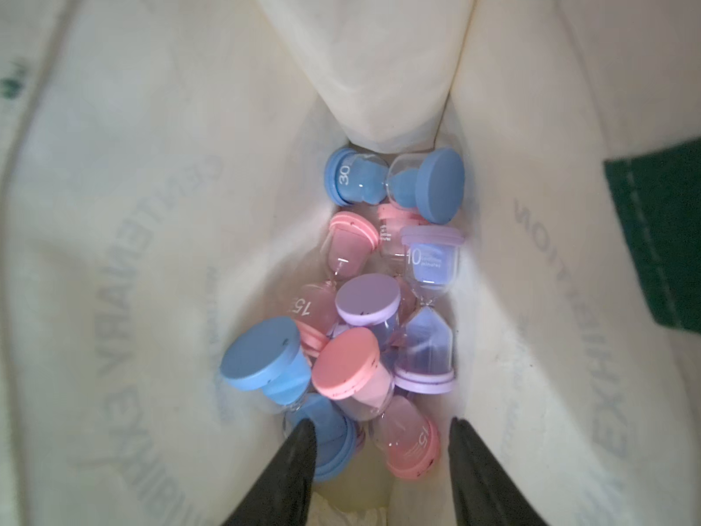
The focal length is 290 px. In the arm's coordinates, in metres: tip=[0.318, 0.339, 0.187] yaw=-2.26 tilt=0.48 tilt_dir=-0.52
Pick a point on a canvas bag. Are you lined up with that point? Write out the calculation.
Canvas bag: at (118, 227)
Where the gripper would land: (407, 349)
Gap right in the picture ≈ -0.086 m
Gap up in the picture ≈ 0.061 m
Picture right, in the arm's axes = (cos(yaw), sin(yaw)) = (cos(-2.26), sin(-2.26)) = (-0.636, -0.772)
Picture up, in the arm's axes = (-sin(yaw), cos(yaw)) = (0.772, -0.636)
Move = gap right · picture right + gap up · picture up = -0.086 · (-0.636, -0.772) + 0.061 · (0.772, -0.636) = (0.102, 0.028) m
Target = tip + move = (0.318, 0.339) + (0.102, 0.028) = (0.420, 0.367) m
Distance to move = √(0.102² + 0.028²) = 0.106 m
Lined up (within 0.02 m)? 0.106 ≥ 0.02, so no
